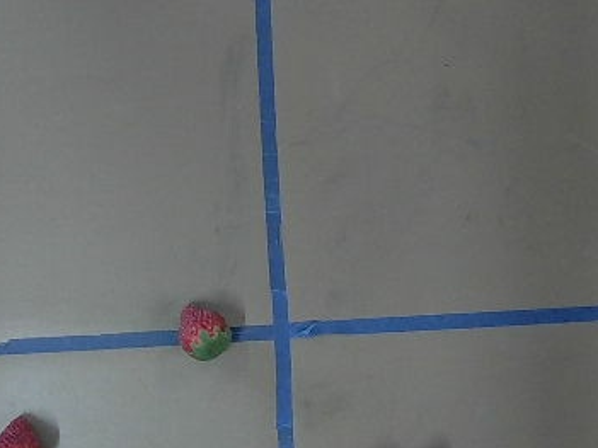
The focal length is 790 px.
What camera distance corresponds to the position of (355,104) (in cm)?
50.7

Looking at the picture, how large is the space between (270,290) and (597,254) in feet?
0.690

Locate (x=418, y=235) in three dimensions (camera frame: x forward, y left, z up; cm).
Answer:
(50.6, -7.6, -0.8)

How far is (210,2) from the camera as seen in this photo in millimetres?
505

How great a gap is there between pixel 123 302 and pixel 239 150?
0.121 metres

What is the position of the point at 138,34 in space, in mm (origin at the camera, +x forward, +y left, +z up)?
(502, 101, 119)

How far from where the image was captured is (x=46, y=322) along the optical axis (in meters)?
0.496

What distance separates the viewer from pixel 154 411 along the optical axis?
19.58 inches

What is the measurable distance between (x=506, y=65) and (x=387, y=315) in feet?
0.578

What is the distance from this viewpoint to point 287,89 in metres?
0.505

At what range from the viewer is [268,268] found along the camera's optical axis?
502mm

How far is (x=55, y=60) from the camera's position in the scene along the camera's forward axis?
50.0 cm

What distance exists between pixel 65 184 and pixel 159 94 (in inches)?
3.24

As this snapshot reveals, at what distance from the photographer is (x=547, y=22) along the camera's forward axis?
51.2 centimetres

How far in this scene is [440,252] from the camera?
0.506 metres

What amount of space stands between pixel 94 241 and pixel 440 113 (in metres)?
0.234

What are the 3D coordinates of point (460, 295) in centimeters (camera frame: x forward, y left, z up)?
(50.6, -10.3, -4.6)

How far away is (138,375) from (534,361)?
0.829ft
